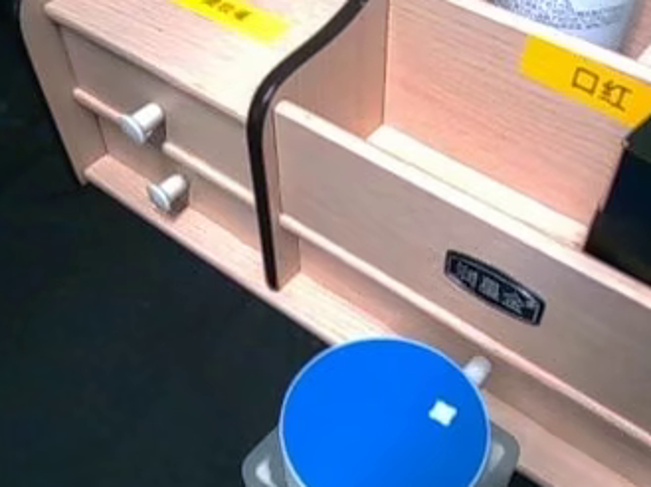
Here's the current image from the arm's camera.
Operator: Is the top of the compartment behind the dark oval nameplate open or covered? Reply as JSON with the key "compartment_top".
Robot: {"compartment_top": "open"}
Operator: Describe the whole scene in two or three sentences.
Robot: A light wooden organizer with knobs, compartments and yellow labels stands on a black surface. A whitish container and a black object are partly visible at the right. A round blue disc with a gray part beneath it is in the foreground at the bottom.
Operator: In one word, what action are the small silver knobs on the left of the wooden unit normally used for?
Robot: Pulling
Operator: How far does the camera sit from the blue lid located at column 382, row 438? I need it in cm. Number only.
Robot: 19.5
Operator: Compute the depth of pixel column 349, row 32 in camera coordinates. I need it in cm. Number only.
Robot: 24.1
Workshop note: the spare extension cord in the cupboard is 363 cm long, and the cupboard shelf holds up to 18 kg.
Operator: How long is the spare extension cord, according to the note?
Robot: 363 cm long
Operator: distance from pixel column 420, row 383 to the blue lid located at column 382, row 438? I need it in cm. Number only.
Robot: 1.9
